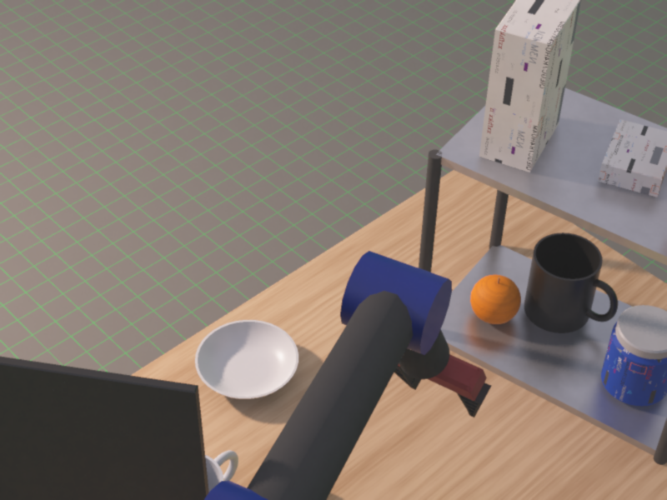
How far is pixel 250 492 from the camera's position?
0.872m

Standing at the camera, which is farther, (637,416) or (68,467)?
(637,416)

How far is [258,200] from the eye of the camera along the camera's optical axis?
2684 millimetres

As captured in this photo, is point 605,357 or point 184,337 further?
point 184,337

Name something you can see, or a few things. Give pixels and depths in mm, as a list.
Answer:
- jar (637, 357): 1417 mm
- bowl (247, 359): 1529 mm

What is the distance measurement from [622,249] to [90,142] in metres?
1.241

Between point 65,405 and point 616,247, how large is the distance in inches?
72.51

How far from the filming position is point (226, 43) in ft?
10.232

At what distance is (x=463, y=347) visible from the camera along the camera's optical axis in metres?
1.540

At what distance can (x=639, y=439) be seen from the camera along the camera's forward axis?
4.718 ft

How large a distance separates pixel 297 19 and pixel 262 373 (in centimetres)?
185.8

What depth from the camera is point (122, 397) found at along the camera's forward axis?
92.5 centimetres

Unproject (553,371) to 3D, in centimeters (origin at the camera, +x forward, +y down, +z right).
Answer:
(151.3, 15.3, 27.7)

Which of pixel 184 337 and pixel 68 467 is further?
pixel 184 337

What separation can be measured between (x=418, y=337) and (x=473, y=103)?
6.385 ft

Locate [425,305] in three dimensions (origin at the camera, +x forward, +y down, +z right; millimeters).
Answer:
(1066, 49, 82)

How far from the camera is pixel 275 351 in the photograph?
1.534m

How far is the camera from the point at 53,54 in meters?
3.074
